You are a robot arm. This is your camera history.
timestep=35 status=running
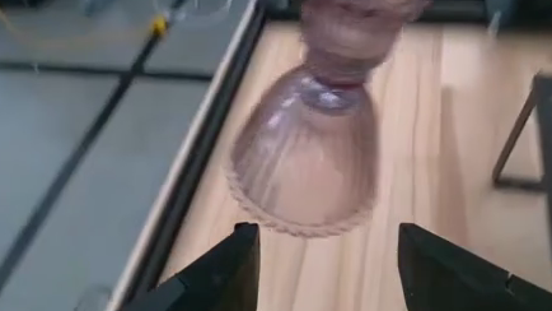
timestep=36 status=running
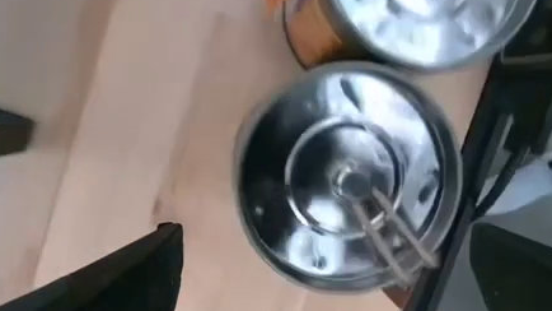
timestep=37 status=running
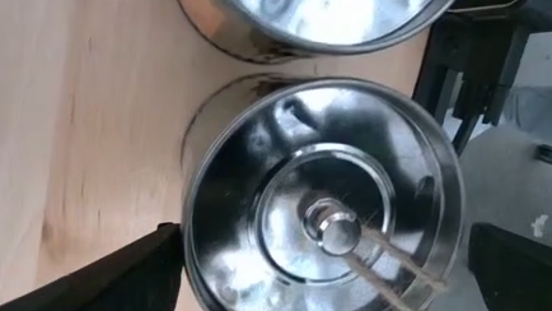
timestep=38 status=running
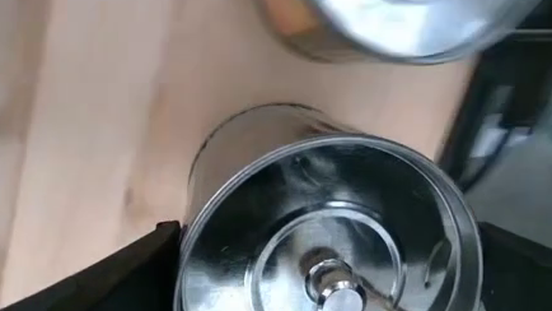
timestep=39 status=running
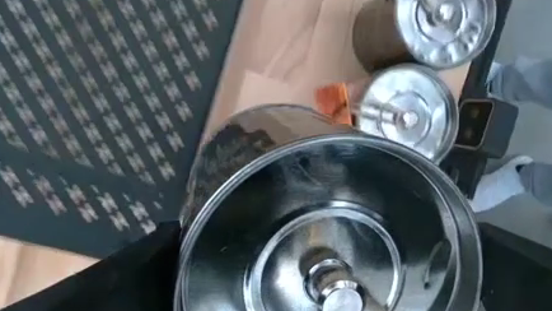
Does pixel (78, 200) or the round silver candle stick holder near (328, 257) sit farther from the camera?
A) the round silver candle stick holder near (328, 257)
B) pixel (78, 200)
B) pixel (78, 200)
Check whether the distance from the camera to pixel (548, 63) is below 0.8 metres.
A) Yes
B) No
B) No
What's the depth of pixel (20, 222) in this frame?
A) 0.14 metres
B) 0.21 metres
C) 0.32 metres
B) 0.21 metres
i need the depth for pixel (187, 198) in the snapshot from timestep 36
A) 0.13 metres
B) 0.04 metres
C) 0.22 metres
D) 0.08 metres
C) 0.22 metres
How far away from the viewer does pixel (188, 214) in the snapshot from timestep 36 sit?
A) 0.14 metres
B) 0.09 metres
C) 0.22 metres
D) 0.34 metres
C) 0.22 metres
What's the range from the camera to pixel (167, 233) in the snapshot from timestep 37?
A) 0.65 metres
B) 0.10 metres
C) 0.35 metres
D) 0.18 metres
B) 0.10 metres
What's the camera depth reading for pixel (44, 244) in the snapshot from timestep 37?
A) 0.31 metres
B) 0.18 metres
B) 0.18 metres
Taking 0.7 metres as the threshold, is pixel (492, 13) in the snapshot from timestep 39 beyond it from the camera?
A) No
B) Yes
A) No
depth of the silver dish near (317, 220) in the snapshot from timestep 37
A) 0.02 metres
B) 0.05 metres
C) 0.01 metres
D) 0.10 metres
D) 0.10 metres
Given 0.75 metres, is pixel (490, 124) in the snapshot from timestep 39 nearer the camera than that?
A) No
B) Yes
B) Yes
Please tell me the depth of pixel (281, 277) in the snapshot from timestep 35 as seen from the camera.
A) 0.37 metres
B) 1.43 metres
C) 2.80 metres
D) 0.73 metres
A) 0.37 metres
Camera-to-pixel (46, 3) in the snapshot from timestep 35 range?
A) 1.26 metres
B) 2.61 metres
B) 2.61 metres
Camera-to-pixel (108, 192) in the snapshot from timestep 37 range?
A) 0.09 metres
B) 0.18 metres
B) 0.18 metres
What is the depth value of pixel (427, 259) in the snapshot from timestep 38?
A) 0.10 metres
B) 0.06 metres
A) 0.10 metres
